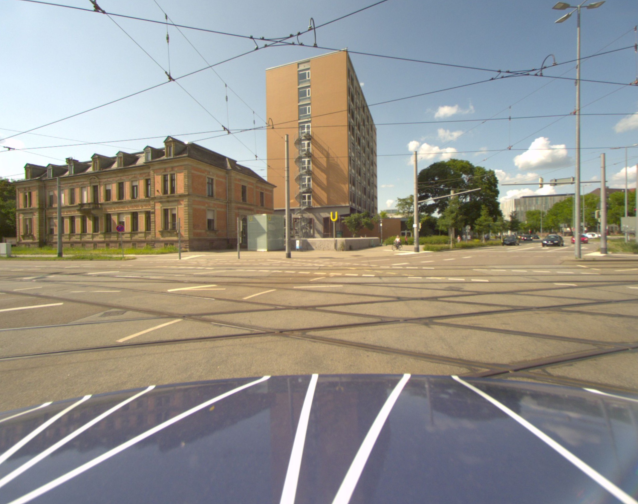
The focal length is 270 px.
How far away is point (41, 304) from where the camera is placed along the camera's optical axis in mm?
7317

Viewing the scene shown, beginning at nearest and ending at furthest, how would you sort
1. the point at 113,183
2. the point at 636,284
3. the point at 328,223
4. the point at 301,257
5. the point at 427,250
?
the point at 636,284 → the point at 301,257 → the point at 427,250 → the point at 113,183 → the point at 328,223

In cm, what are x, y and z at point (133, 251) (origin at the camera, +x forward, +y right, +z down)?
(2923, -2015, -9)

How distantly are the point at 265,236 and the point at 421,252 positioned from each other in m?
17.9

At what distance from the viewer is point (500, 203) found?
198 ft

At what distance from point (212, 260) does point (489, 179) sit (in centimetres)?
5948

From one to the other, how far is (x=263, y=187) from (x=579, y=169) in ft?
129

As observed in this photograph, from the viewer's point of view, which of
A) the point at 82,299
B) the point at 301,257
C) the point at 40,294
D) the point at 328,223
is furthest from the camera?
the point at 328,223

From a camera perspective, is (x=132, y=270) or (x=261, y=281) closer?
(x=261, y=281)

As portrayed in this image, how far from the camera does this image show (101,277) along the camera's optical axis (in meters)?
12.3

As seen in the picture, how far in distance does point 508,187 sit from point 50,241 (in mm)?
60334

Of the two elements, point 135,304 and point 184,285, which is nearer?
point 135,304

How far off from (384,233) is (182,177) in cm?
3815

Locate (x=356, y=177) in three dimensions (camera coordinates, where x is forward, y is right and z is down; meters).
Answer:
(59.13, 8.09, -16.30)

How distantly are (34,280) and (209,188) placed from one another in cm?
2435

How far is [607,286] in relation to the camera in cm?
899

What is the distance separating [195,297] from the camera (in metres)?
7.79

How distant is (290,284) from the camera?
9631mm

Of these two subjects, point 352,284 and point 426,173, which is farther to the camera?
point 426,173

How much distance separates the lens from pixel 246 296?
781 cm

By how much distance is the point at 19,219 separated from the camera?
140 feet

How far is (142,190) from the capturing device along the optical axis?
34174mm

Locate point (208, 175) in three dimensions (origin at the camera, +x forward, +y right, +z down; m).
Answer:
(33.36, -13.87, -9.53)
